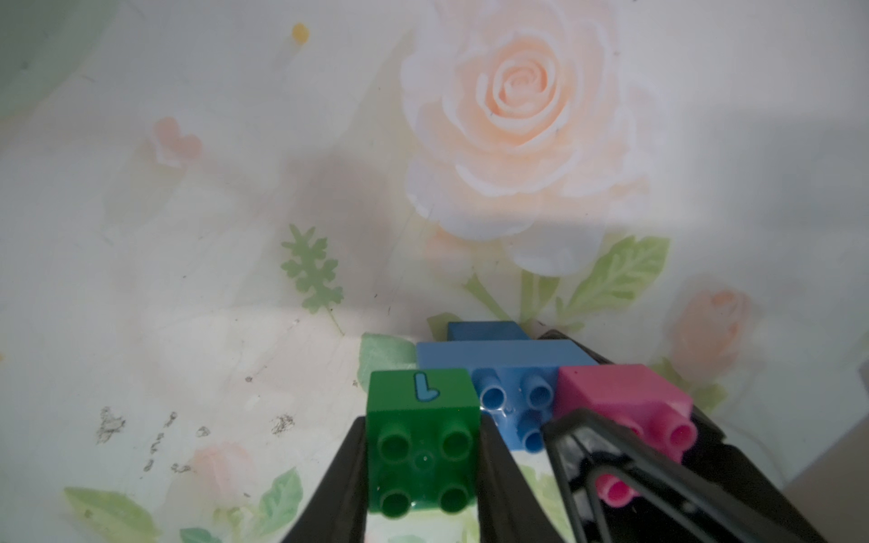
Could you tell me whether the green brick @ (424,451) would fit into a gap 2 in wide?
yes

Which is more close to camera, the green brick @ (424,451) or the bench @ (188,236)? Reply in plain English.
The green brick sits closer.

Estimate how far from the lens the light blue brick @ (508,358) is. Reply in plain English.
I'd say 4.5 in.

